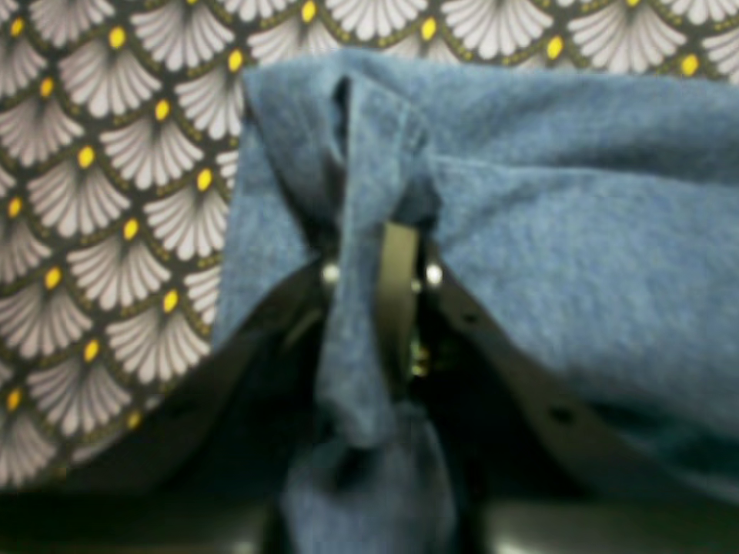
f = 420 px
<question>Give the depth of the T-shirt seen at (601, 231) relative to the camera.
[A] 11 cm
[B] 23 cm
[C] 6 cm</question>
<answer>A</answer>
<question>From where this photo was taken, how far away is the point at (647, 216)?
[A] 11 cm
[B] 7 cm</question>
<answer>A</answer>
<question>What's the depth of the point at (553, 346) in this frame?
[A] 11 cm
[B] 5 cm</question>
<answer>A</answer>
<question>If you stretched a string from the T-shirt seen at (601, 231) straight to the point at (660, 375), how long would it be?
[A] 2 cm
[B] 4 cm</question>
<answer>B</answer>
<question>How far does the camera sit from the point at (660, 375)?
[A] 10 cm
[B] 17 cm</question>
<answer>A</answer>
<question>For this image, determine the depth of the point at (257, 205).
[A] 7 cm
[B] 13 cm</question>
<answer>B</answer>
<question>If I'm looking through this camera, how far away is the point at (722, 134)?
[A] 3 cm
[B] 6 cm
[C] 2 cm
[D] 11 cm</question>
<answer>D</answer>
<question>Quick sanity check: the point at (713, 288) more than 5.3 cm out from the camera?
[A] Yes
[B] No</question>
<answer>A</answer>
